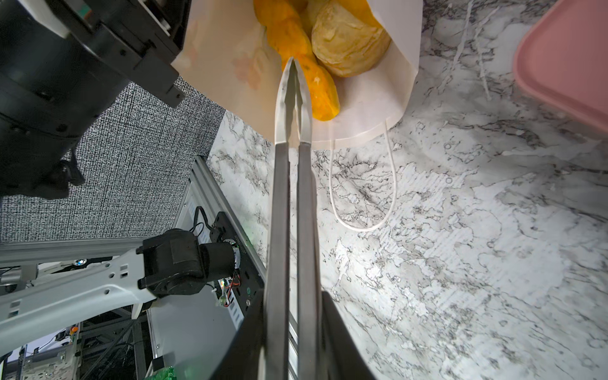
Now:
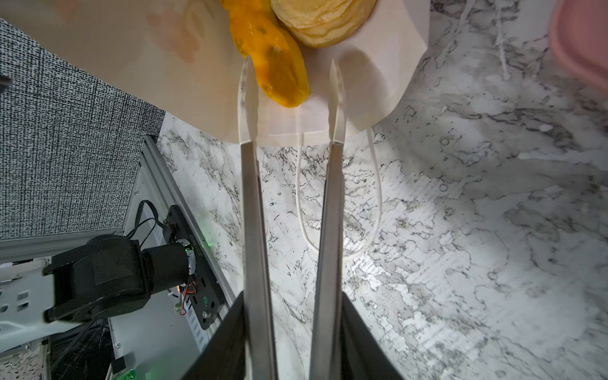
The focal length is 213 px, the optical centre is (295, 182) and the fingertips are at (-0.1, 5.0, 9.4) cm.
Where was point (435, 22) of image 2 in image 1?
[436, 62]
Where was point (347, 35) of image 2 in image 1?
[368, 67]
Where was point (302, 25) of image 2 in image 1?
[335, 62]
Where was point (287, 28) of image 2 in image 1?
[324, 65]
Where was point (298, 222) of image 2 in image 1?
[333, 217]
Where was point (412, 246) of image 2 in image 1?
[427, 228]
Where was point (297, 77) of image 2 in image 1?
[331, 98]
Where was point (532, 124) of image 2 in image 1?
[510, 130]
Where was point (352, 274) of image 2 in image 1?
[379, 255]
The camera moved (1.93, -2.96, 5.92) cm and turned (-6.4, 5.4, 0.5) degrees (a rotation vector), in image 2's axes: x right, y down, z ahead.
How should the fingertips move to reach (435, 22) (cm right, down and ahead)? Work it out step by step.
Same point in image 1: (436, 62)
Lens distortion: small
Without the rotation = (436, 62) rotated by (6.4, -5.4, -0.5) degrees = (416, 35)
Parallax in x = 416 − 435 = -19 px
Pixels from centre = 416 − 295 = 121 px
Depth = (focal length × move right − pixels from centre × move ahead) / parallax = (213 × 1.93 − 121 × 5.92) / (-19) = (411.09 − 716.32) / (-19) = -305.23 / (-19) = 16.1 cm
Right of the camera ≈ 10.7 cm
Down from the camera ≈ -11.4 cm
Offset = (right, down, depth) − fingertips = (10.7, -11.4, 16.1) − (-0.1, 5.0, 9.4) = (10.8, -16.4, 6.7) cm
Would the fingertips close on that exact spot? no
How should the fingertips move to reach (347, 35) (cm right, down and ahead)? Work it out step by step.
Same point in image 1: (368, 67)
Lens distortion: small
Without the rotation = (368, 67) rotated by (6.4, -5.4, -0.5) degrees = (349, 37)
Parallax in x = 349 − 347 = 2 px, too small to triangulate
Depth ≈ 17.2 cm
Right of the camera ≈ 4.3 cm
Down from the camera ≈ -11.2 cm
Offset = (right, down, depth) − fingertips = (4.3, -11.2, 17.2) − (-0.1, 5.0, 9.4) = (4.4, -16.2, 7.8) cm
Would the fingertips close on that exact spot? no
